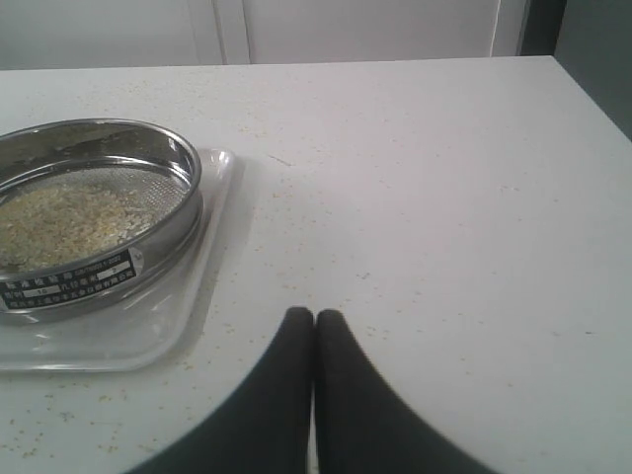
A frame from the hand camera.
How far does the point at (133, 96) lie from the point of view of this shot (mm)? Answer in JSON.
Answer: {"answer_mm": 639}
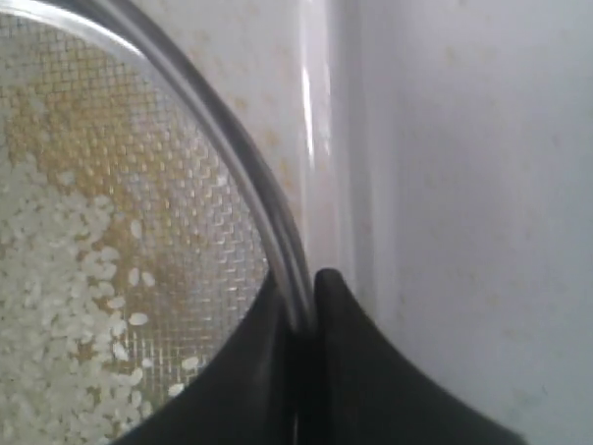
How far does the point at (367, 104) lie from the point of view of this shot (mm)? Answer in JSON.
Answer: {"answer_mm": 191}
